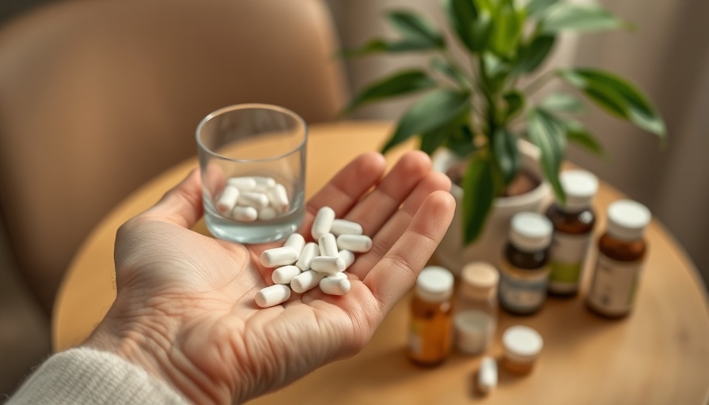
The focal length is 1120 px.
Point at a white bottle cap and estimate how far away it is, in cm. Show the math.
Pixel: (627, 220)
Edges: (608, 224), (650, 214)
Apparent span = √((650 − 608)² + (224 − 214)²) = 43 px
Physical span ≈ 3.0 cm
Distance = focal length × physical span ÷ apparent span = 1120 × 3.0 ÷ 43 = 78.1 cm
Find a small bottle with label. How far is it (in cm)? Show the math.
Pixel: (570, 232)
Edges: (561, 295), (580, 170)
Apparent span = √((580 − 561)² + (295 − 170)²) = 126 px
Physical span ≈ 9.1 cm
Distance = focal length × physical span ÷ apparent span = 1120 × 9.1 ÷ 126 = 80.9 cm
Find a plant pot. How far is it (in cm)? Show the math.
Pixel: (495, 217)
Edges: (443, 265), (538, 149)
Apparent span = √((538 − 443)² + (265 − 149)²) = 150 px
Physical span ≈ 11.0 cm
Distance = focal length × physical span ÷ apparent span = 1120 × 11.0 ÷ 150 = 82.1 cm
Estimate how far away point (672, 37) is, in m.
1.07
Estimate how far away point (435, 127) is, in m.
0.80
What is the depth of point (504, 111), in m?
0.81
